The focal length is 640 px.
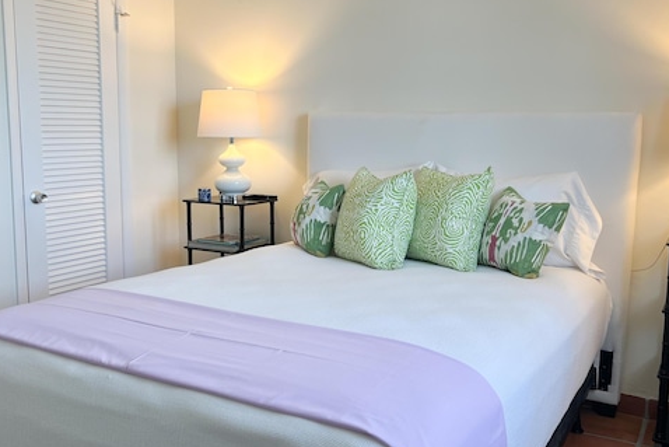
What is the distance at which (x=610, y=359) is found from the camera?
2.78m

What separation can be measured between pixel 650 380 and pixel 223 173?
2458mm

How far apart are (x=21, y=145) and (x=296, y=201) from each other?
1.42 m

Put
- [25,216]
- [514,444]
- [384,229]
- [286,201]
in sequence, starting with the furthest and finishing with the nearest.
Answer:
[286,201] → [25,216] → [384,229] → [514,444]

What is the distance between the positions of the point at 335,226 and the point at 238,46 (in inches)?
57.0

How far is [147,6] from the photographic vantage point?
3.69 metres

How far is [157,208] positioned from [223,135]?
0.78 metres

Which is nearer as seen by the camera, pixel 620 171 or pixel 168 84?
pixel 620 171

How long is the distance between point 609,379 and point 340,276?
1313 millimetres

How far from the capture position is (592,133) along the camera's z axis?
2.73 m

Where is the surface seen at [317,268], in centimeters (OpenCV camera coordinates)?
(-7, 18, 261)

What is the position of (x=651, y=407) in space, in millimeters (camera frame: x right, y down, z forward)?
(1394, 805, 2825)

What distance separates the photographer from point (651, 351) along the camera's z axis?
110 inches

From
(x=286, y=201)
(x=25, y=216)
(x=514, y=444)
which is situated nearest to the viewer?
(x=514, y=444)

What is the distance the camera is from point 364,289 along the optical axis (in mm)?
2267

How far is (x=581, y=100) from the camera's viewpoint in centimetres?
281

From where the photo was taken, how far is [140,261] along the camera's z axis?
3.82m

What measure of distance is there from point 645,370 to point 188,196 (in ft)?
8.92

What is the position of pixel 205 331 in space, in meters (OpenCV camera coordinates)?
(-0.35, 0.29, 1.75)

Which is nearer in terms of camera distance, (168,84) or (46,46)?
(46,46)

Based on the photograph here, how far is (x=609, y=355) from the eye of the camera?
9.12ft

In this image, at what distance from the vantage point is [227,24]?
371 centimetres

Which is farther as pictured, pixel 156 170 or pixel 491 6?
pixel 156 170
